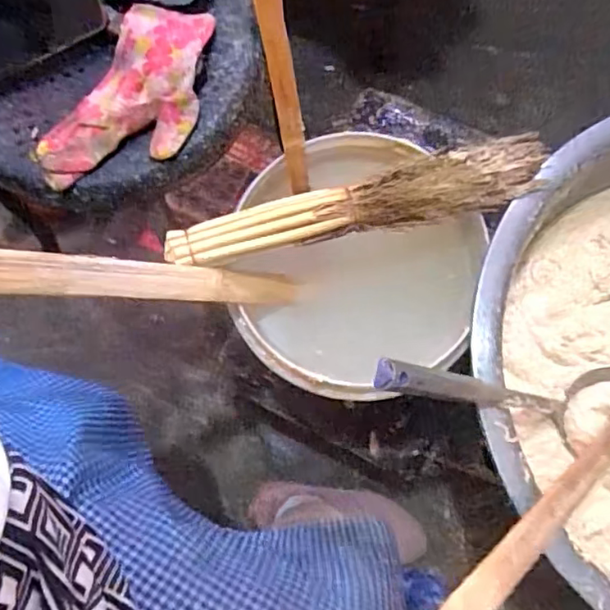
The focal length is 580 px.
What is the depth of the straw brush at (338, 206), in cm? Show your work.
Edges: (164, 252), (543, 163)
Actual size parallel to the image plane ≈ 35.4 cm
Apparent size = √((543 - 164)² + (252 - 163)²) = 389 px
Distance = focal length × actual size / apparent size = 580 × 35.4 / 389 = 52.8 cm
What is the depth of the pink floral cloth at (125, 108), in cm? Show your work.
Edges: (181, 12), (61, 190)
Actual size parallel to the image plane ≈ 17.9 cm
Apparent size = √((181 - 61)² + (190 - 12)²) = 215 px
Distance = focal length × actual size / apparent size = 580 × 17.9 / 215 = 48.3 cm
